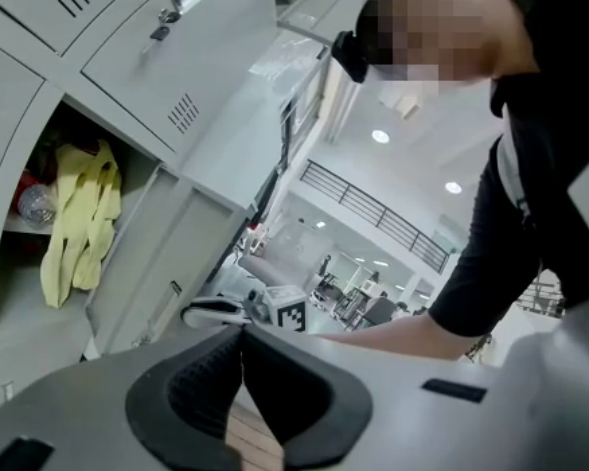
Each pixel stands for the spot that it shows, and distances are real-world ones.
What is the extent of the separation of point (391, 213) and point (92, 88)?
738.2 cm

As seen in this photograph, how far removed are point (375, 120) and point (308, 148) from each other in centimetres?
199.7

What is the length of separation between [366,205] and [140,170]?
270.56 inches

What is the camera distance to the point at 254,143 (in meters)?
0.598

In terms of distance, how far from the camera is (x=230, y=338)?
9.2 centimetres

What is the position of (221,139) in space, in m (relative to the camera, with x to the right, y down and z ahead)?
(-0.173, -0.242, 0.451)

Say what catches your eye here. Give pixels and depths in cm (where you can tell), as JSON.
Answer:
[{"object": "yellow cloth", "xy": [78, 221], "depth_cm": 25.2}, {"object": "clear plastic bottle", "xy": [38, 205]}]

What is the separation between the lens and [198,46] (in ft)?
0.815

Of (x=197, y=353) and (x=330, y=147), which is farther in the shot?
(x=330, y=147)

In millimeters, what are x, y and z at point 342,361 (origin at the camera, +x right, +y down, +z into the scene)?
(21, 50, 77)

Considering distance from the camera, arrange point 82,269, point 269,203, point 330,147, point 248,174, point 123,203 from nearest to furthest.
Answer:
1. point 82,269
2. point 123,203
3. point 248,174
4. point 269,203
5. point 330,147

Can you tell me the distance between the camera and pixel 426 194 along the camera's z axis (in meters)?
6.357

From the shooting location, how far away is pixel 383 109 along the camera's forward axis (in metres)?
4.641

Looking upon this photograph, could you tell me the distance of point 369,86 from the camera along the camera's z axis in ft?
13.717

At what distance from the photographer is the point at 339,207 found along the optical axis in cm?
662.8

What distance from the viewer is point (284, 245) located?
1.682m

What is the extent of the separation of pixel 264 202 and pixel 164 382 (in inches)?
94.24

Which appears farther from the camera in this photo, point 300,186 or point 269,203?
point 300,186
